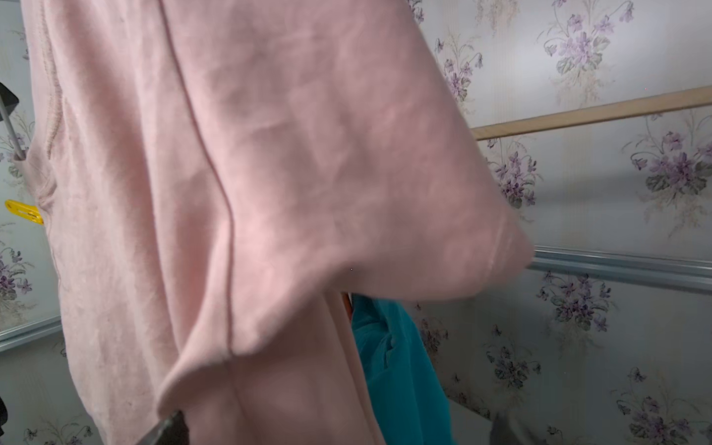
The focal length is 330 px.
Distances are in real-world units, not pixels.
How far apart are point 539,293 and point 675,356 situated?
19.6cm

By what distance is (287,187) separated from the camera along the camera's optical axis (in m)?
0.072

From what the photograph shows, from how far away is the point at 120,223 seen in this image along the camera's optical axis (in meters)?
0.112

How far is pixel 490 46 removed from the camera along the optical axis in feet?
2.086

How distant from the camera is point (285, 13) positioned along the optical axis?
0.077m

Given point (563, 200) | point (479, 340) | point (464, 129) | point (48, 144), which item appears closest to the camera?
point (464, 129)

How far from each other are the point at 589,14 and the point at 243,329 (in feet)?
2.166

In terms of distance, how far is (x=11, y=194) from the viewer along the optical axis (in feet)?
1.904

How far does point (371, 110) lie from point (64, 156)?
197 millimetres

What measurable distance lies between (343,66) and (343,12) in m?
0.011

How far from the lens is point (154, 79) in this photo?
0.084 metres

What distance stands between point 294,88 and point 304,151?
1.4 centimetres

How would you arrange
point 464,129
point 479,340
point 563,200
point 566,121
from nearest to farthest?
point 464,129
point 566,121
point 563,200
point 479,340

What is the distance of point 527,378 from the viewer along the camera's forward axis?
27.66 inches

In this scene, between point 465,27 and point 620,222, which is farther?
point 465,27

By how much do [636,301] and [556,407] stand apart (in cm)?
25.7

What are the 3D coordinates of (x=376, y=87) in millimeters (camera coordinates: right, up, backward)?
(4, 26, -72)

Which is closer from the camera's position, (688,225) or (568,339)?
(688,225)

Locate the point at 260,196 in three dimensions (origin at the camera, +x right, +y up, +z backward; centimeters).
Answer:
(-2.1, 0.5, -7.4)

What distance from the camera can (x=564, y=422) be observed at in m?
0.663

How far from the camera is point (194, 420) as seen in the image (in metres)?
0.093

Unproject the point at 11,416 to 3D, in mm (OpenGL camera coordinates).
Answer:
(-667, -349, -588)

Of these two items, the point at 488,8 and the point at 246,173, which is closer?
the point at 246,173
